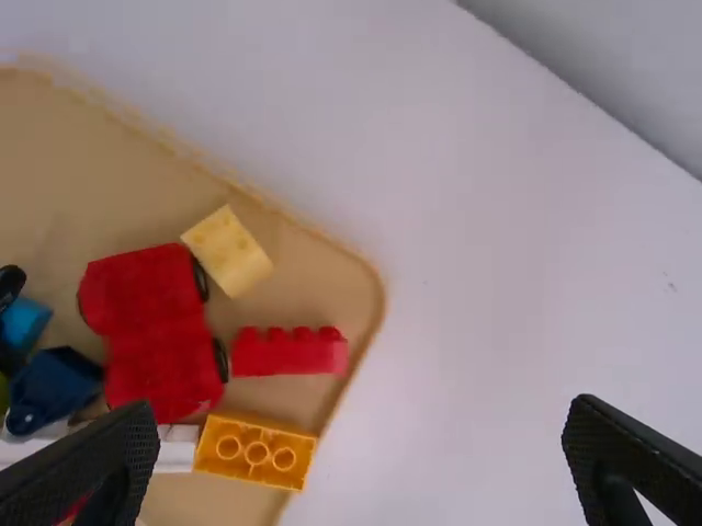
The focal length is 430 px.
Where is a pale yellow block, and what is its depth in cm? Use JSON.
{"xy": [227, 250], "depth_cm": 24.7}
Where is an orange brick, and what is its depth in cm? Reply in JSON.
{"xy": [256, 452], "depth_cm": 24.4}
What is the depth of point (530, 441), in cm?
30.7
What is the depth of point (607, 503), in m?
0.080
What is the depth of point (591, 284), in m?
0.323
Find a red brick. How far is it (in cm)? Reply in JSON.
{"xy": [291, 353], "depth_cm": 24.0}
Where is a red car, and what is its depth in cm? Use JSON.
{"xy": [154, 330], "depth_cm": 22.6}
